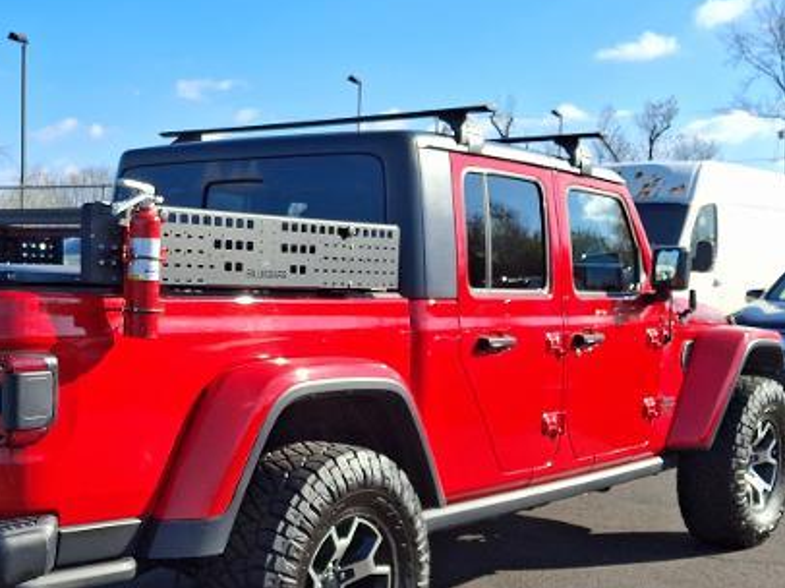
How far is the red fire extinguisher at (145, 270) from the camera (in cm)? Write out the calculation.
Endpoints: (142, 205), (143, 338)
True size ≈ 36.3 cm
Size in pixels = √((143 − 142)² + (338 − 205)²) = 133 px
Focal length ≈ 1150 px
Distance = focal length × true size ÷ size in pixels = 1150 × 36.3 ÷ 133 = 313.9 cm
